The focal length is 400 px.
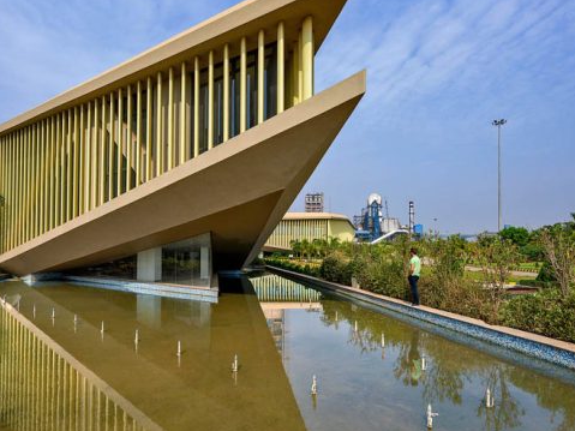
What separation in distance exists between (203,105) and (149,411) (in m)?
10.2

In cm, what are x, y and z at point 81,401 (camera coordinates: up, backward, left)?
(-228, -487, 254)

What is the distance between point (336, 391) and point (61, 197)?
13946mm

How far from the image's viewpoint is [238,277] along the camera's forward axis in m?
23.1

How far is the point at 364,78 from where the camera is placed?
30.1 ft

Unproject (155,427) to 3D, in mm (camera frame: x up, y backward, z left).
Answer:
(-2245, -4204, 1398)

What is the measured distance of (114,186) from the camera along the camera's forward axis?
14.3 metres

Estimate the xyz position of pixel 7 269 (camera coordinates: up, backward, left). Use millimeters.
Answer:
(-2532, -18625, 13126)

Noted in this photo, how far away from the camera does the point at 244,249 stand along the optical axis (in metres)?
21.1

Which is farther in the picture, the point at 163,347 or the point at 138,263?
the point at 138,263

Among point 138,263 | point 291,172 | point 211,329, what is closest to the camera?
point 211,329

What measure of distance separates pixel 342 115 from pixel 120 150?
26.5ft

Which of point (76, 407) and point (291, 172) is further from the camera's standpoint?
point (291, 172)

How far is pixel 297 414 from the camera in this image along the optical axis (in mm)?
4635

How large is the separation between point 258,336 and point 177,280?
28.2 feet

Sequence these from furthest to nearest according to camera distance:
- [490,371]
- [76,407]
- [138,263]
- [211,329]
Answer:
[138,263] > [211,329] > [490,371] > [76,407]

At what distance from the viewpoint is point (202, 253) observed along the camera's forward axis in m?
16.5

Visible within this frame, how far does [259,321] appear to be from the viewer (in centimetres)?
1048

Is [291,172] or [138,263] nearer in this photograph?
[291,172]

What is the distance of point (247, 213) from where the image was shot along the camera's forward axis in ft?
44.2

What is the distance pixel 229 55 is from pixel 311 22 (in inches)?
103

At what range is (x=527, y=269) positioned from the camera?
2574 cm

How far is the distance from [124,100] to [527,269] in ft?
82.3
